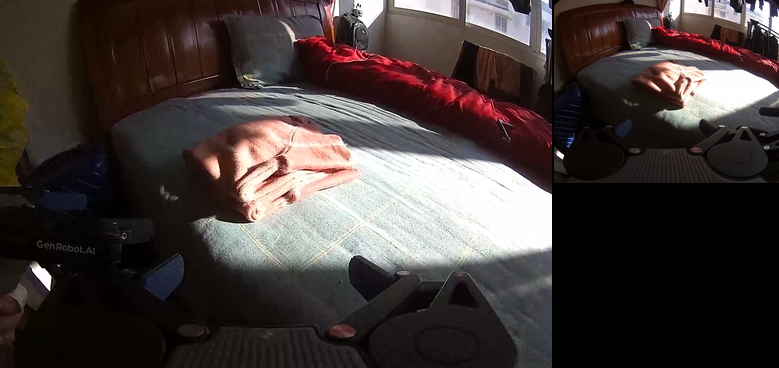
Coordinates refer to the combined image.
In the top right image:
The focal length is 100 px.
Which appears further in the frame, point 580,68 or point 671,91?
point 580,68

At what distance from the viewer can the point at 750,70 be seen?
2.411ft

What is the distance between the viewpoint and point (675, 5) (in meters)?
1.751

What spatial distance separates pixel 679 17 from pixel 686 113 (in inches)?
105.88

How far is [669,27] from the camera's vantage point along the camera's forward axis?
1.614 metres

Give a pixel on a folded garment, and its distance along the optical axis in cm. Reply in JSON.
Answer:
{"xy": [669, 80], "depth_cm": 39.3}

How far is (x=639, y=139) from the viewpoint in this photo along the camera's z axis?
1.132 ft

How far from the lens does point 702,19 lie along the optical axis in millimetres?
1922

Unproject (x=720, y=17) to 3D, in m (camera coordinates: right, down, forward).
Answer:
(1.310, -1.843, 1.735)

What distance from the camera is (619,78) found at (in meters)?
0.498

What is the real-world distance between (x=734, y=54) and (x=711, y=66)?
15.20 inches

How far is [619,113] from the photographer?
1.268 ft

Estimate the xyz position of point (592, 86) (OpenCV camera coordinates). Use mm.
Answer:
(-401, -46, 474)

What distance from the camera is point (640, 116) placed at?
34.4cm

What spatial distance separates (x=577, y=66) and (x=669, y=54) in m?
0.790

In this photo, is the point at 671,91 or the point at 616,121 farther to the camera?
the point at 616,121

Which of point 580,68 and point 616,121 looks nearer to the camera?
point 616,121

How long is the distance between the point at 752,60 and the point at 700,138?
970 mm
